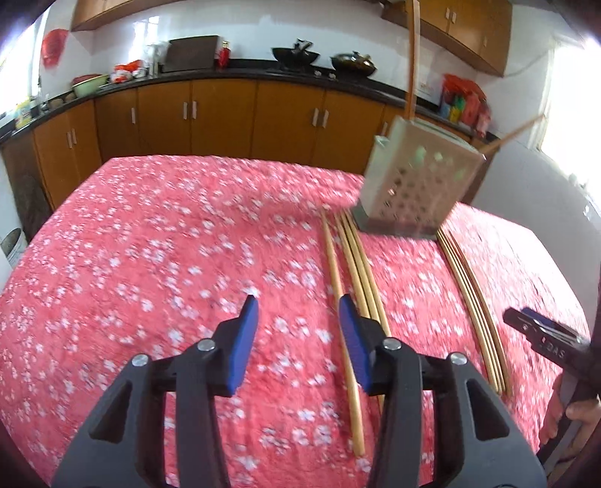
| depth reading for point 407,107 | 17.2 cm. |
| foreground pick, point 391,259 vs point 203,89 | Point 391,259. |
| straight-line distance point 235,271 to point 284,106 | 123.8 cm. |
| dist point 463,127 to point 203,89 | 191.7 cm. |
